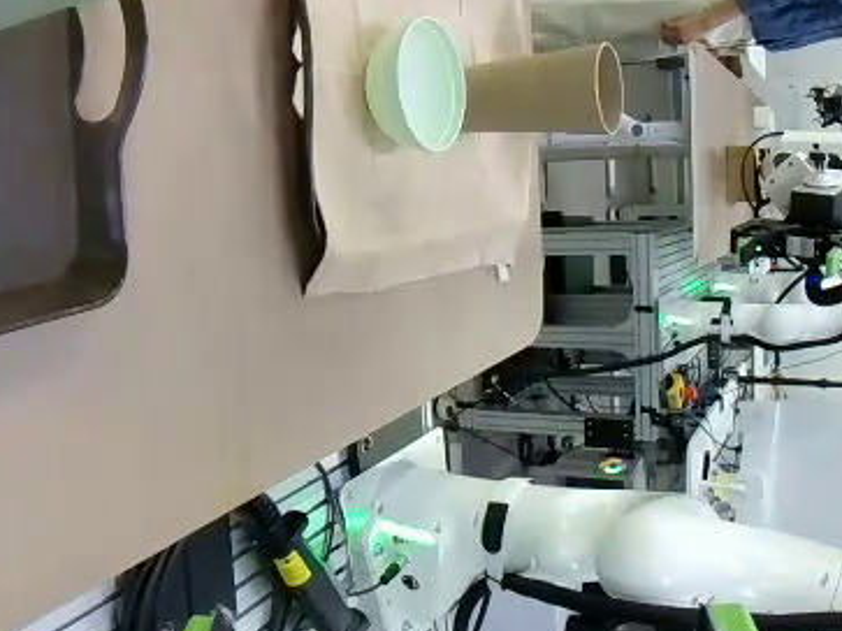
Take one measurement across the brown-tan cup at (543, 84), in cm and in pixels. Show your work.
Real span ~ 7.2 cm
Edge pixels: (543, 54), (543, 131)
Apparent span = 131 - 54 = 77 px
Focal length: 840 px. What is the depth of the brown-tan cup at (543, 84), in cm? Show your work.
Depth = focal length * real span / apparent span = 840 * 7.2 / 77 = 78.5 cm
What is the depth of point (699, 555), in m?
0.850
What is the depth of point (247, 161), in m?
0.548
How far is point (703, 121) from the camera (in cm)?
219.8
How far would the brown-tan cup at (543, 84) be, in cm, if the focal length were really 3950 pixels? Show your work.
Depth = focal length * real span / apparent span = 3950 * 7.2 / 77 = 369.4 cm
